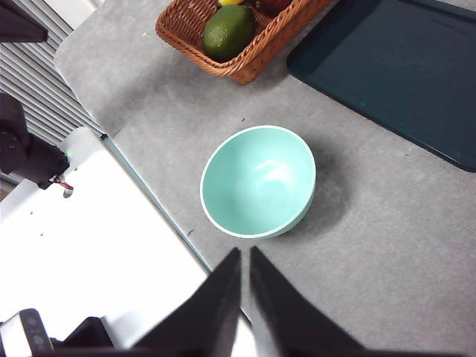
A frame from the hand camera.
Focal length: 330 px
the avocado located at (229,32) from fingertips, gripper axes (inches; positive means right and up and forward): [-0.7, 3.5, 14.1]
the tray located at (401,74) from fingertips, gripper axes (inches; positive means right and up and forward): [6.8, 1.7, 11.0]
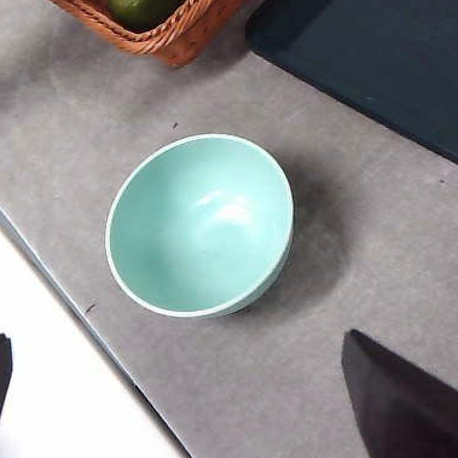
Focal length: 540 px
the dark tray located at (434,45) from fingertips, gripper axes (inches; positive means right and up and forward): [6.8, 1.9, 11.2]
